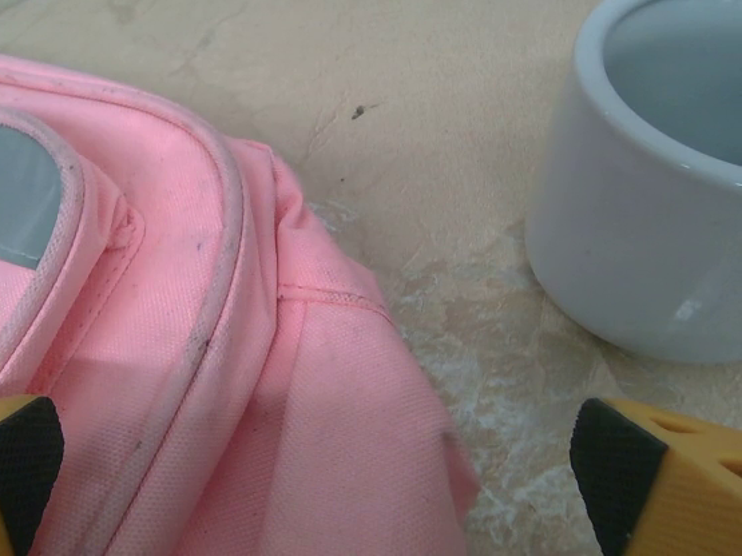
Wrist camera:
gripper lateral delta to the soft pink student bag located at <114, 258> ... Left: 5 cm
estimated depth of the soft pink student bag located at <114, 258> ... 12 cm
